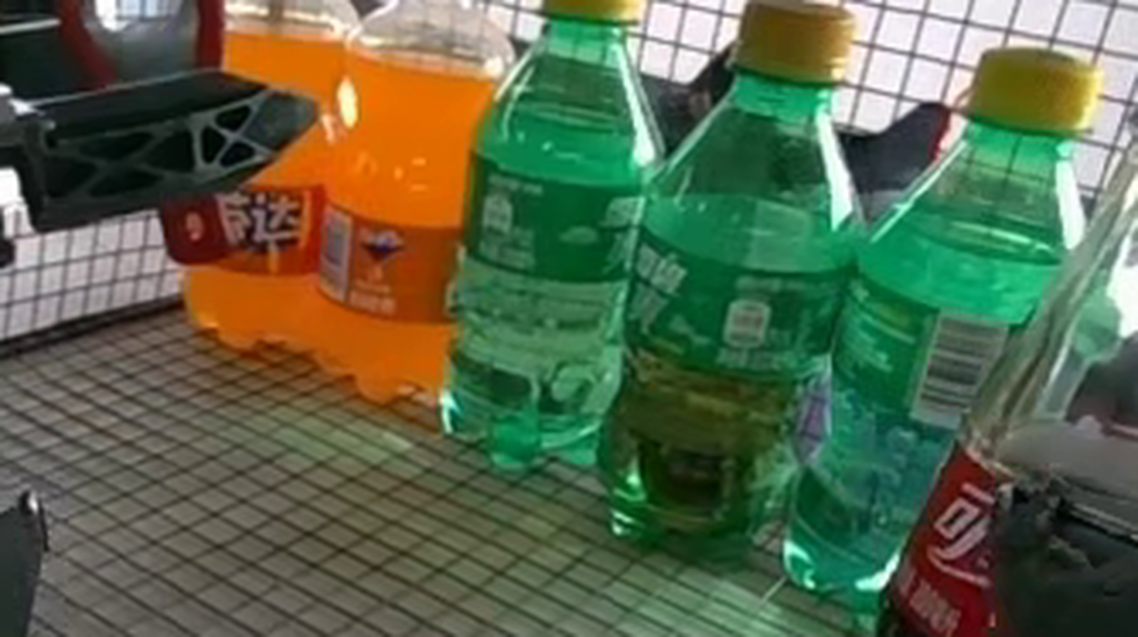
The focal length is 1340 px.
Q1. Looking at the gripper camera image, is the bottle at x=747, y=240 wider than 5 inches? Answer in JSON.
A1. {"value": false}

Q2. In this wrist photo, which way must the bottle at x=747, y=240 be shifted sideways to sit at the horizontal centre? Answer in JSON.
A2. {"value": "left"}

